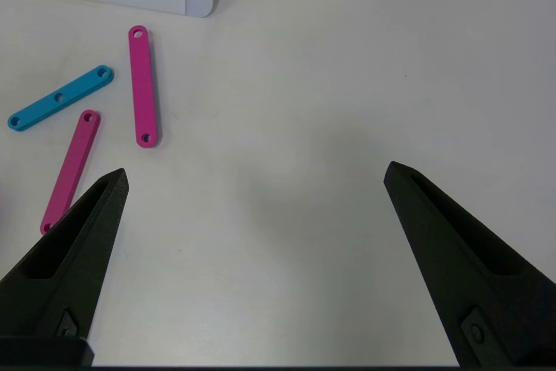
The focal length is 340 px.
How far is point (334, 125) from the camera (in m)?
0.309
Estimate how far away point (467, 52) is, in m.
0.310
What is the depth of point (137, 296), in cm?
29.6
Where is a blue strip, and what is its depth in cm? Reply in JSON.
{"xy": [99, 76], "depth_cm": 33.9}
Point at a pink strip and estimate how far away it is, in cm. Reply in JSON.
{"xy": [90, 119], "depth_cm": 33.6}
